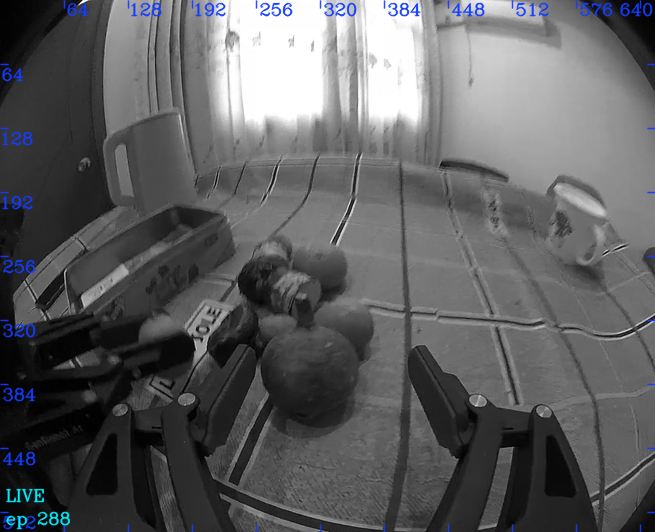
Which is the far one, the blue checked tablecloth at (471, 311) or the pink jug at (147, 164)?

pink jug

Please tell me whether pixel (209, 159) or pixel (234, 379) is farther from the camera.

pixel (209, 159)

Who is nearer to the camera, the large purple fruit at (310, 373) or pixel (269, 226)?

large purple fruit at (310, 373)

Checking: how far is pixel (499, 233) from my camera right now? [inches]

12

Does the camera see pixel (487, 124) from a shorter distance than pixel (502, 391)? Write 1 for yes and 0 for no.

0

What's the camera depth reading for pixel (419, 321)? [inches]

7

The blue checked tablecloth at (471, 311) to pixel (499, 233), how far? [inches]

8

